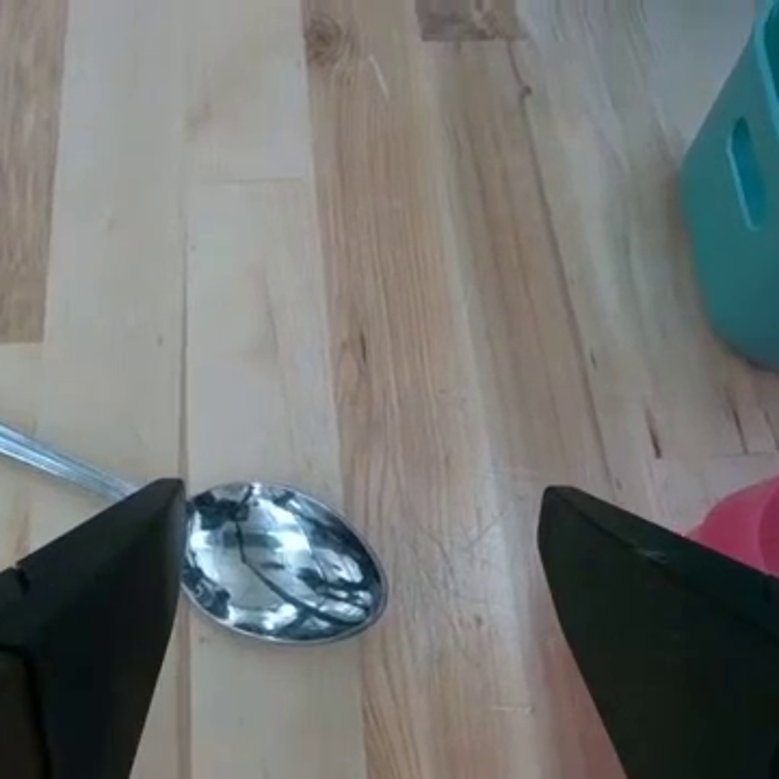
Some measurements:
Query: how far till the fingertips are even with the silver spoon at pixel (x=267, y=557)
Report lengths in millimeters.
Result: About 55 millimeters along the axis.
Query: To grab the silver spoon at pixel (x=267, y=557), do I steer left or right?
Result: It's left for the silver spoon at pixel (x=267, y=557).
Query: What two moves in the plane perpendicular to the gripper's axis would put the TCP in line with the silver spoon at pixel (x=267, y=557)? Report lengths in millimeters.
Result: It's 19 millimeters left and 45 millimeters down in the gripper's frame.
